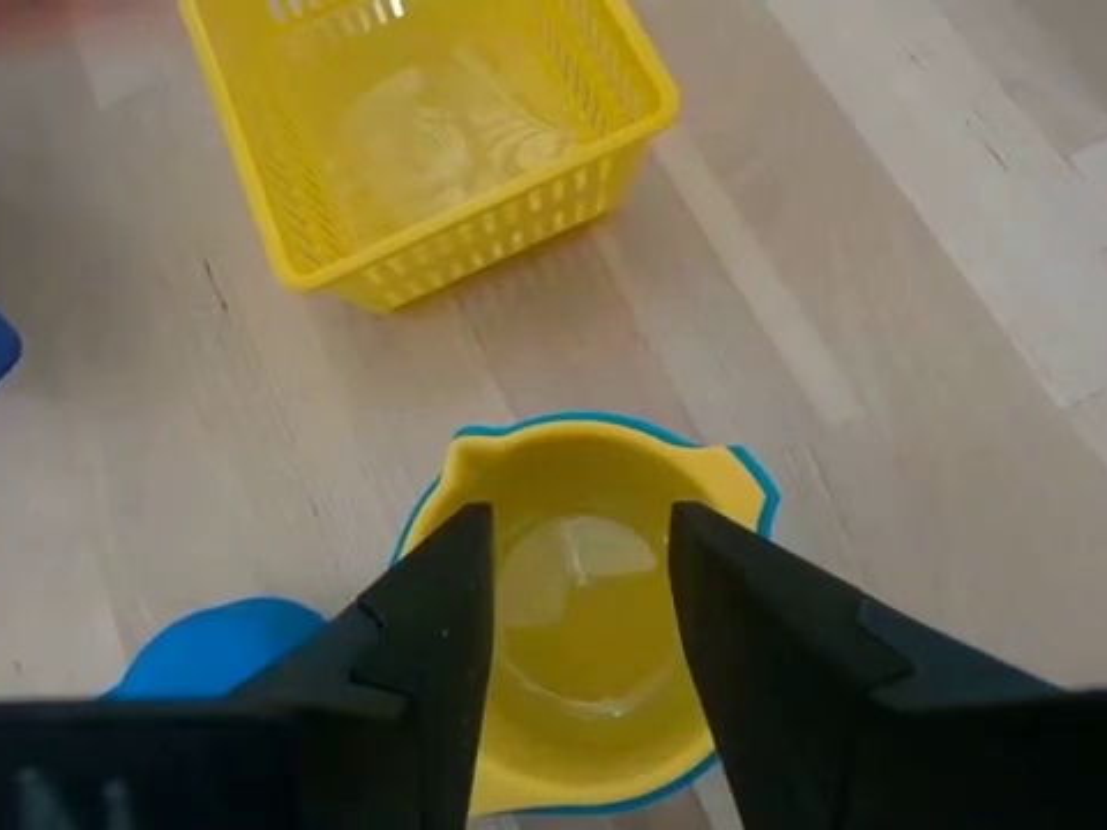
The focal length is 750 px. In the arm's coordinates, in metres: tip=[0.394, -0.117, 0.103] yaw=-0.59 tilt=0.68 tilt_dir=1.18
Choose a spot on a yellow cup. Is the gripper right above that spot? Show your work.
Yellow cup: at (570, 612)
Going straight down, the gripper lands at: (617, 594)
Error right in the picture ~ -0.012 m
Error up in the picture ~ -0.005 m
Picture right, in the arm's axes = (cos(yaw), sin(yaw)) = (cos(-0.59), sin(-0.59)) = (0.831, -0.556)
Picture up, in the arm's axes = (-sin(yaw), cos(yaw)) = (0.556, 0.831)
Move = error right * picture right + error up * picture up = -0.012 * (0.831, -0.556) + (-0.005) * (0.556, 0.831) = (-0.013, 0.003) m
Goal = tip + move = (0.394, -0.117) + (-0.013, 0.003) = (0.381, -0.114) m
Distance to move = sqrt((-0.013)**2 + 0.003**2) = 0.013 m
Lined up (within 0.02 m)? 0.013 < 0.02, so yes
